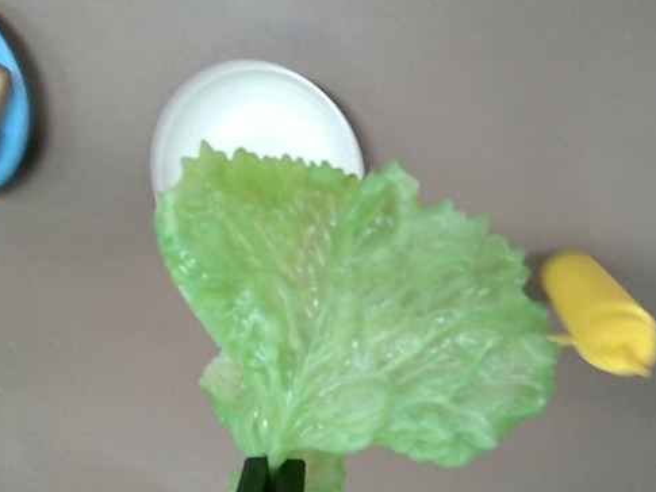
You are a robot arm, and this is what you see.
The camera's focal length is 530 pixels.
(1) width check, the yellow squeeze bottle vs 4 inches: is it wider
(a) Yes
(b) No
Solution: b
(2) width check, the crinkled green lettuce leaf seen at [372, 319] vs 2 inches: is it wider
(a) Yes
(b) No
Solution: a
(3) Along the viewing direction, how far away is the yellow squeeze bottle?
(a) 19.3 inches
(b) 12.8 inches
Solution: b
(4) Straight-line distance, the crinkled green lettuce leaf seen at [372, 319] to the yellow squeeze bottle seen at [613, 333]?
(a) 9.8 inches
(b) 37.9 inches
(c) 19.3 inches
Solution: a
